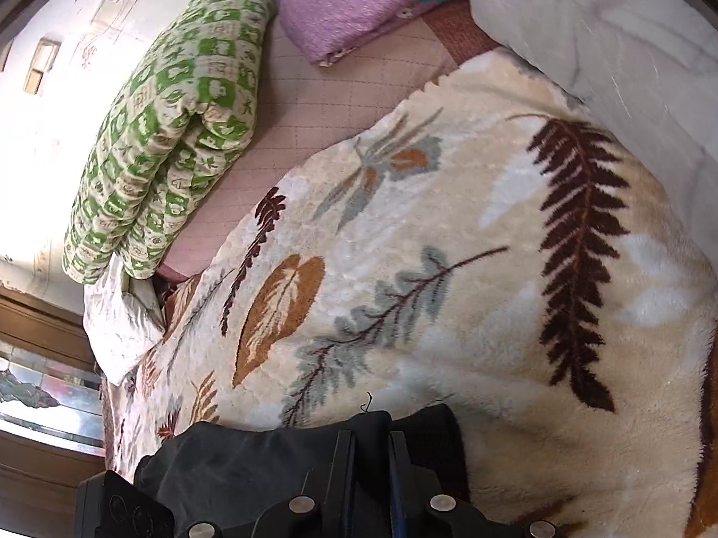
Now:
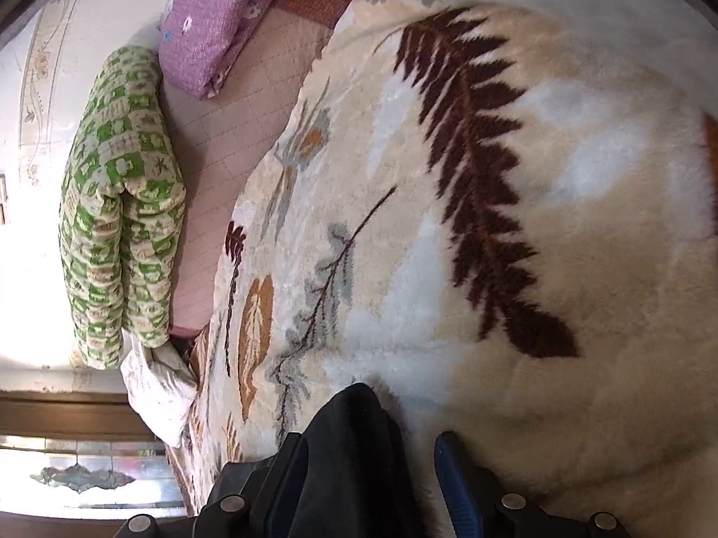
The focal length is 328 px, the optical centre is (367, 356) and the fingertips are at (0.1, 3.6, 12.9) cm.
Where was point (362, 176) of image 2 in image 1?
[473, 222]
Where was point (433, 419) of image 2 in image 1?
[497, 433]
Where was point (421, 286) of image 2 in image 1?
[512, 333]
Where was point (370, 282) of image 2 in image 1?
[462, 311]
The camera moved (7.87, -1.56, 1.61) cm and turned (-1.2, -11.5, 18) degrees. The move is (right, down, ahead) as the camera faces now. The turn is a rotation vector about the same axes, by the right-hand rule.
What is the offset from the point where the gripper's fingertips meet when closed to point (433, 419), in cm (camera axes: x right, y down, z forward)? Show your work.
Same point in image 1: (497, 433)
Lens distortion: too large to triangulate
Depth ~ 12.0 cm
Right of the camera = (x - centre x) * depth / focal length = (433 - 367) * 12.0 / 328 = 2.4 cm
Down from the camera = (y - centre y) * depth / focal length = (419 - 356) * 12.0 / 328 = 2.3 cm
From the fingertips = (right, down, depth) - fingertips = (2.4, 2.3, 12.0) - (0.1, 3.6, 12.9) = (2.3, -1.3, -0.9) cm
Between the fingers? maybe
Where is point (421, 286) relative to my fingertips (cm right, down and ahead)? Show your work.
Same point in image 1: (512, 333)
Lens distortion: too large to triangulate
Depth ~ 12.8 cm
Right of the camera = (x - centre x) * depth / focal length = (421 - 367) * 12.8 / 328 = 2.1 cm
Down from the camera = (y - centre y) * depth / focal length = (286 - 356) * 12.8 / 328 = -2.7 cm
From the fingertips = (right, down, depth) - fingertips = (2.1, -2.7, 12.8) - (0.1, 3.6, 12.9) = (2.0, -6.3, -0.1) cm
Between the fingers? no
